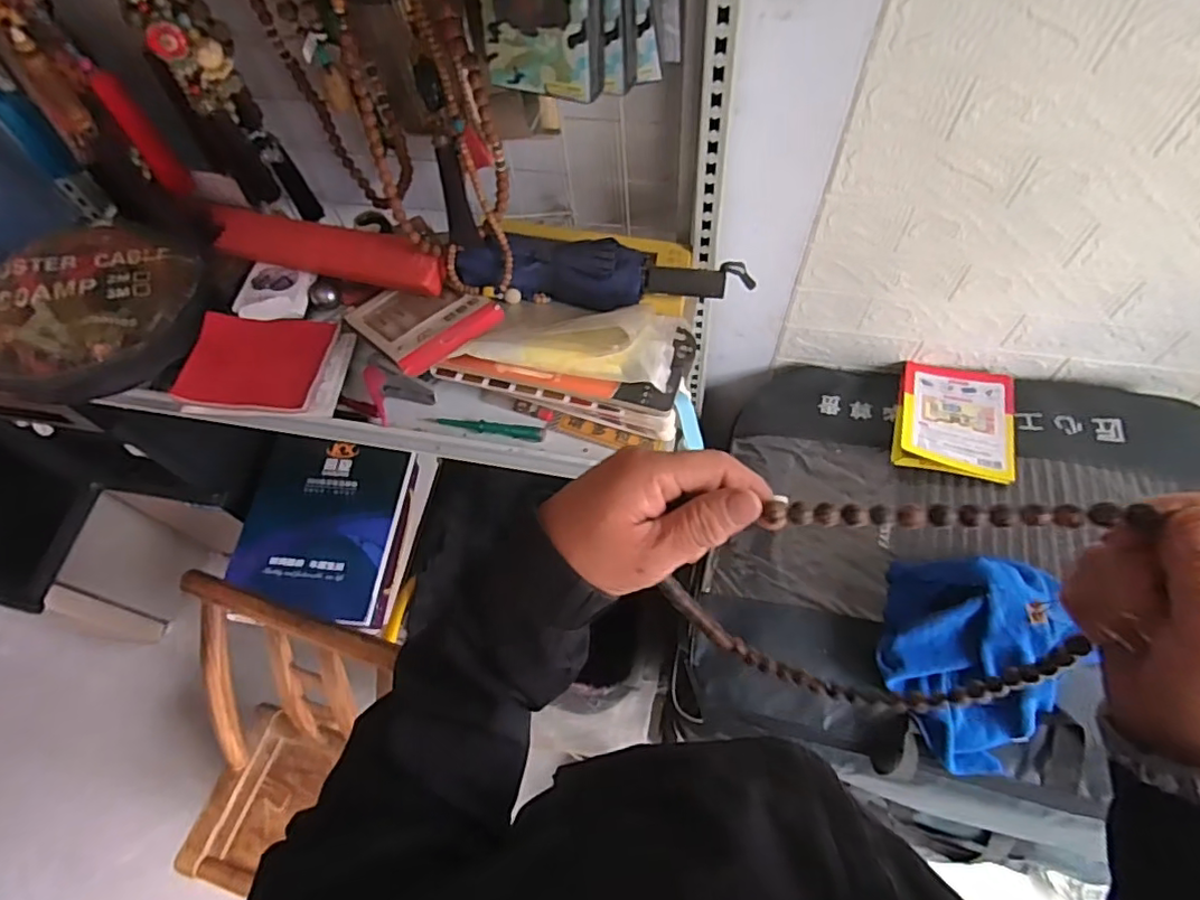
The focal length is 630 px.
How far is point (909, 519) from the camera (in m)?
0.34
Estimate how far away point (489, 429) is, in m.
0.71
